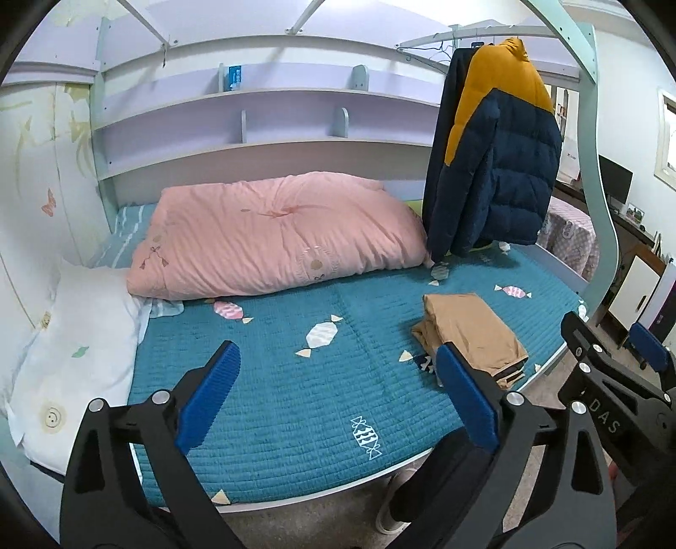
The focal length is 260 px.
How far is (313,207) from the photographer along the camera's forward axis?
2.512 ft

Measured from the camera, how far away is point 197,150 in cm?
86.7

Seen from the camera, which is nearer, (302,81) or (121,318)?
(121,318)

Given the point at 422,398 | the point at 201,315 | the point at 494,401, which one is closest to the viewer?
the point at 494,401

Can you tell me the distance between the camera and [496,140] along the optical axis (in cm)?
58.7

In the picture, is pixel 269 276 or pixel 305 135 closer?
pixel 269 276

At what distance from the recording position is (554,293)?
78.0cm

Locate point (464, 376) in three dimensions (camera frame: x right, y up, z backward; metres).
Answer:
(0.050, -0.041, -0.088)

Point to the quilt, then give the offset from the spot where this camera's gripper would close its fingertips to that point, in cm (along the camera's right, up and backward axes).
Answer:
(296,406), offset (-8.5, -23.6, -34.4)

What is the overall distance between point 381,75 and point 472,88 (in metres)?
0.76

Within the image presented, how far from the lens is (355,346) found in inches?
24.17

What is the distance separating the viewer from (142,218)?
35.60 inches

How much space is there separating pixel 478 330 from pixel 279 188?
0.78 meters

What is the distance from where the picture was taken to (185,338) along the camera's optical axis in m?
0.59

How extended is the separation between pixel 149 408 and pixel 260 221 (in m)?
0.71

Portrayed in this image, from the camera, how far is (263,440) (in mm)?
404

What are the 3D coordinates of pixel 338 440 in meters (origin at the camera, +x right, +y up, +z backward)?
(-0.001, -0.313, -0.415)

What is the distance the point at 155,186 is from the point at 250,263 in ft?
2.53
